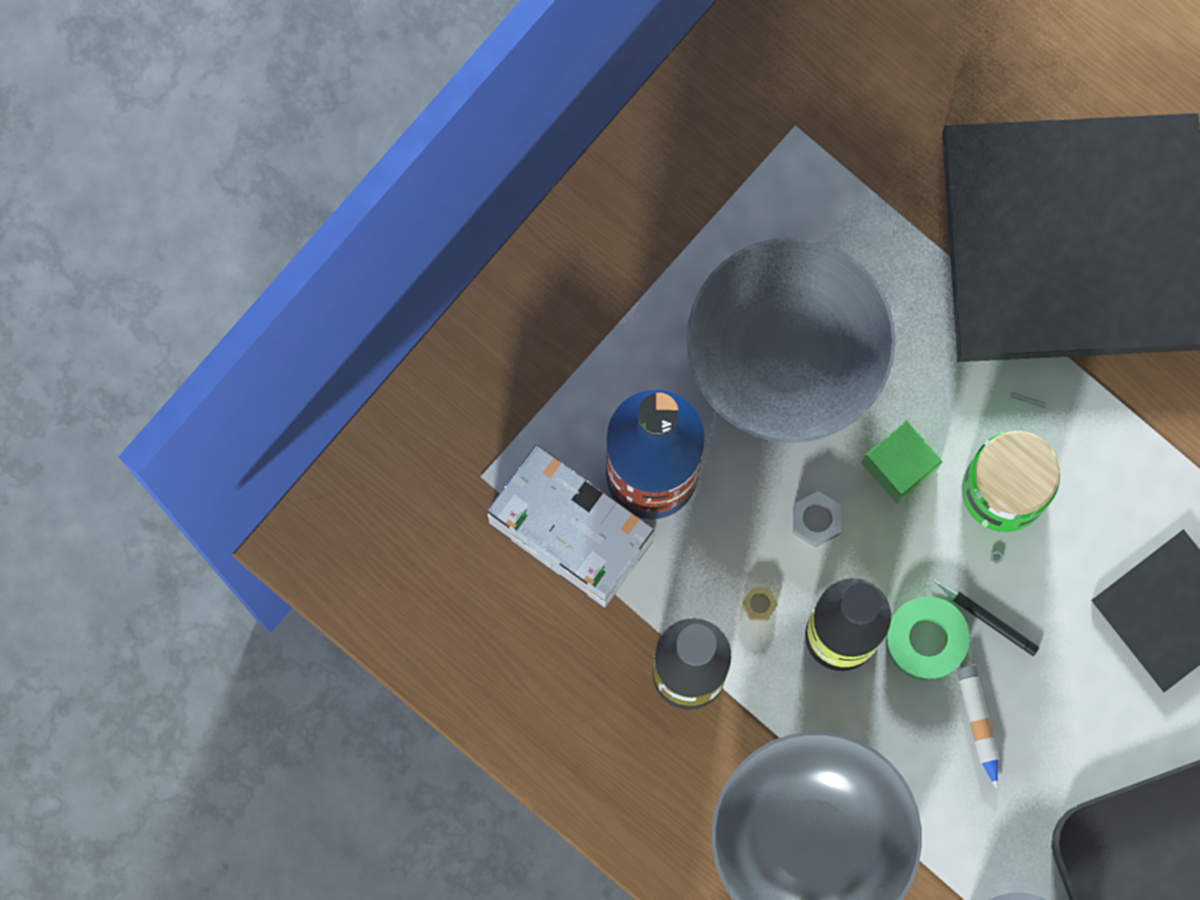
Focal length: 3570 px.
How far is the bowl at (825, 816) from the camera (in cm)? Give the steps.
Actual size ≈ 16.4 cm
Edges: (714, 816), (919, 816)
Apparent size = 919 - 714 = 205 px
Distance from the camera = focal length · actual size / apparent size = 3570 · 16.4 / 205 = 285.6 cm
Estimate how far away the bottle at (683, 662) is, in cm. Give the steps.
Actual size ≈ 5.8 cm
Edges: (654, 657), (728, 670)
Apparent size = √((728 - 654)² + (670 - 657)²) = 75 px
Distance from the camera = focal length · actual size / apparent size = 3570 · 5.8 / 75 = 276.1 cm
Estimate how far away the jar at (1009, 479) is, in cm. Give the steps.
Actual size ≈ 7.0 cm
Edges: (974, 456), (1047, 505)
Apparent size = √((1047 - 974)² + (505 - 456)²) = 88 px
Distance from the camera = focal length · actual size / apparent size = 3570 · 7.0 / 88 = 284.0 cm
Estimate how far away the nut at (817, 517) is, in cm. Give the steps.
Actual size ≈ 4.4 cm
Edges: (817, 492), (817, 546)
Apparent size = 546 - 492 = 54 px
Distance from the camera = focal length · actual size / apparent size = 3570 · 4.4 / 54 = 290.9 cm
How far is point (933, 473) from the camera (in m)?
2.952
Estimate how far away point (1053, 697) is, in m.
2.925
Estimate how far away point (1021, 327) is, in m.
2.946
